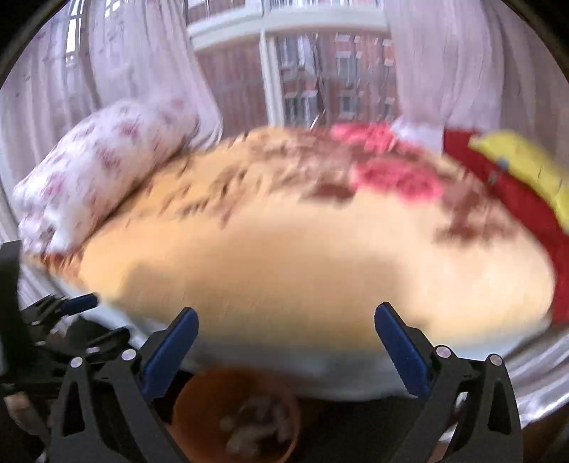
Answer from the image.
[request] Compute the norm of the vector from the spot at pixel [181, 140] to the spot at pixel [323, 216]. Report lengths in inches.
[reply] Straight line: 24.6 inches.
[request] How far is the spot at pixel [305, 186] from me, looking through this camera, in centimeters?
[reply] Around 40.3 centimeters.
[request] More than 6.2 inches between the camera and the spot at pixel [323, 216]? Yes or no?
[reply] yes
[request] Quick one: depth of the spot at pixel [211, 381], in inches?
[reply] It's 15.0 inches away.
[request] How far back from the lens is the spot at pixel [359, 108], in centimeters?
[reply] Somewhere near 68.4 centimeters.
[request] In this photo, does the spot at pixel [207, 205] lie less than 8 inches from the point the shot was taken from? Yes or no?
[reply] no
